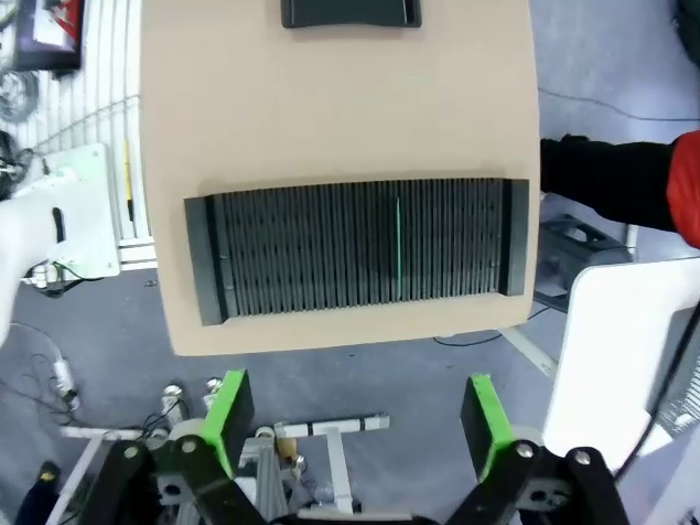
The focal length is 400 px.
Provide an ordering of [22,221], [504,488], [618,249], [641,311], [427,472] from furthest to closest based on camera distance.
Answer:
1. [427,472]
2. [618,249]
3. [641,311]
4. [22,221]
5. [504,488]

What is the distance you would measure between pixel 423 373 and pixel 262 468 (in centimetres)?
78.9

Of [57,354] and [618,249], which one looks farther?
[57,354]

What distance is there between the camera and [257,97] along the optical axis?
50.2 centimetres

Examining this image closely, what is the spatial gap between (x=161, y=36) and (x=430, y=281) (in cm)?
53.8

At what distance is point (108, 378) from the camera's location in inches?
58.09

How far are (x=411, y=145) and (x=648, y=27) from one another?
1.951 metres

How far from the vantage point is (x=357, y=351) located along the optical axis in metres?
1.589

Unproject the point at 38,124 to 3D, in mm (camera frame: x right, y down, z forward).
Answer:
(-612, -276, 567)

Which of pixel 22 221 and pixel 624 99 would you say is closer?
pixel 22 221

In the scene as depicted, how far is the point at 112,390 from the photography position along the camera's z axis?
1.490m

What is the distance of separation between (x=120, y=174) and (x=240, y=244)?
311 mm

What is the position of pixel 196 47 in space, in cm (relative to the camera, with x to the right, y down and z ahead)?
(-21.5, -30.3, 47.1)

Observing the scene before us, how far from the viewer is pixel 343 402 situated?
1.642 meters

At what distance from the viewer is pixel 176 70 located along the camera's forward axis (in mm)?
475

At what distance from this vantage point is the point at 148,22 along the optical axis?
1.471 ft

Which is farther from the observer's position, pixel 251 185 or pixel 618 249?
pixel 618 249

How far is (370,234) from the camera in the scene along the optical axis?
54.6 cm

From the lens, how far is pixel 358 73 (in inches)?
20.06

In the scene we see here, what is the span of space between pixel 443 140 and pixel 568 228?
4.016 ft

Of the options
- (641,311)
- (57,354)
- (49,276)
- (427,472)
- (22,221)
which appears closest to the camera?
(22,221)

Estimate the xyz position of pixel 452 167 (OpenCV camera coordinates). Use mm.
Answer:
(151, -141, 558)

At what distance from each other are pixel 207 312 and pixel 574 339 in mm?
657
